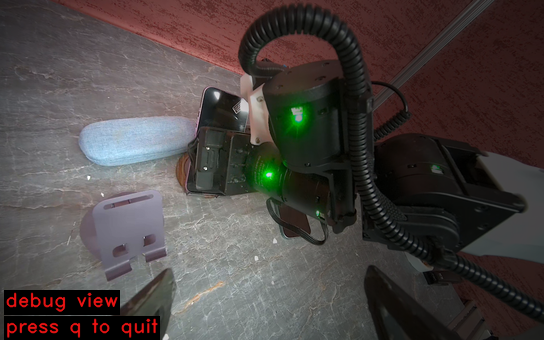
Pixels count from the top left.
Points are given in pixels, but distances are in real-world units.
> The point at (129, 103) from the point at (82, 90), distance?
2.5 in
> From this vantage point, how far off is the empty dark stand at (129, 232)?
8.2 in
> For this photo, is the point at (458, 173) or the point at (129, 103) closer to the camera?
the point at (458, 173)
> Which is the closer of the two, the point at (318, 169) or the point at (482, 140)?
the point at (318, 169)
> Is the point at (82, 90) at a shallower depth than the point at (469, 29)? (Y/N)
Y
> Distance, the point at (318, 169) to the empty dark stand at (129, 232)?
8.3 in
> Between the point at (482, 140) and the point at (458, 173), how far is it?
28.3 in
